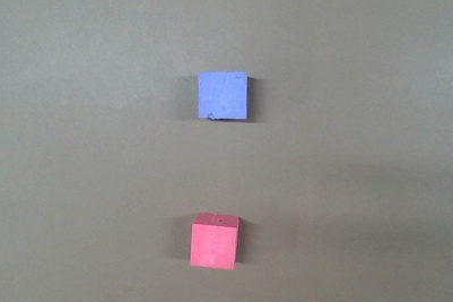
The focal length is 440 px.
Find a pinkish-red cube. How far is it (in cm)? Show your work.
Location: (215, 241)
Edges: (211, 267), (217, 214)
Apparent size = sqrt((217 - 211)**2 + (267 - 214)**2) = 53 px
Actual size ~ 7.4 cm
Depth = focal length * actual size / apparent size = 440 * 7.4 / 53 = 61.4 cm
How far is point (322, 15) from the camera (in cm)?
59.3
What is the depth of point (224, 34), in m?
0.60
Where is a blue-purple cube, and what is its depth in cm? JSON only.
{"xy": [221, 95], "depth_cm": 55.8}
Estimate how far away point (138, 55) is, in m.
0.61
